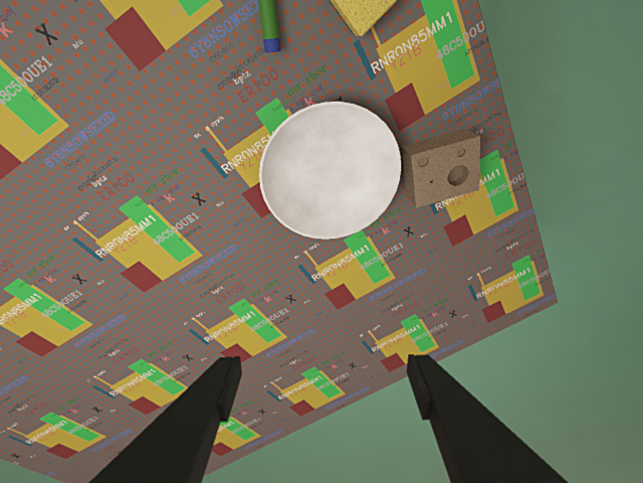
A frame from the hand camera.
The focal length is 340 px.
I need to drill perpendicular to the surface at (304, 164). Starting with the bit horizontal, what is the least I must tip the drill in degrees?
90

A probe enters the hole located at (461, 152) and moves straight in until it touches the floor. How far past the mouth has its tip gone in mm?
4

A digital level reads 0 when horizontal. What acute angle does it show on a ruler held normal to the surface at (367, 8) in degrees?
90

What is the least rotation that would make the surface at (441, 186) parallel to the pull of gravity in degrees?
90

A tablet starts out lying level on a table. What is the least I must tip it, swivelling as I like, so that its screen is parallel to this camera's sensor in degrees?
33

